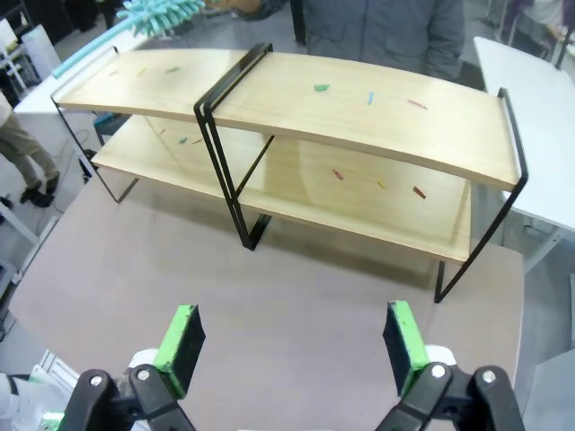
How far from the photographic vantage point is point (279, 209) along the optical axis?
53.3 centimetres

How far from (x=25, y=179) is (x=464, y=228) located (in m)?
2.869

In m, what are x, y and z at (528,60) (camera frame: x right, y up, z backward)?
(1.151, 0.770, -1.111)

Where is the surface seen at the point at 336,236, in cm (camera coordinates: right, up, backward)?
(10.1, -3.2, -67.8)

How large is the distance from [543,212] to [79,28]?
23.165ft

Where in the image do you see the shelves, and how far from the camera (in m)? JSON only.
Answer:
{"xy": [359, 108], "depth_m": 0.390}

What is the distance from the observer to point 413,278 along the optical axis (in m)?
0.605

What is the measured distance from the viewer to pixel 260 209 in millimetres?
539

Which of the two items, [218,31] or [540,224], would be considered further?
[218,31]

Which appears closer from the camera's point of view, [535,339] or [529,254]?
[535,339]

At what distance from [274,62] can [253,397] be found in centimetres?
56.3

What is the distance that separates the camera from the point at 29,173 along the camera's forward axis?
200.1cm

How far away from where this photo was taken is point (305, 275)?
2.082ft

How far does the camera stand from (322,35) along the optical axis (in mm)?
776

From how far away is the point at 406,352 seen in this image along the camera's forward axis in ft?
0.321

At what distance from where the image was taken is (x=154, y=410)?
0.073 metres

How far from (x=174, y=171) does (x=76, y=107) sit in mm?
244

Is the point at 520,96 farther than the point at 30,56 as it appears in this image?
No
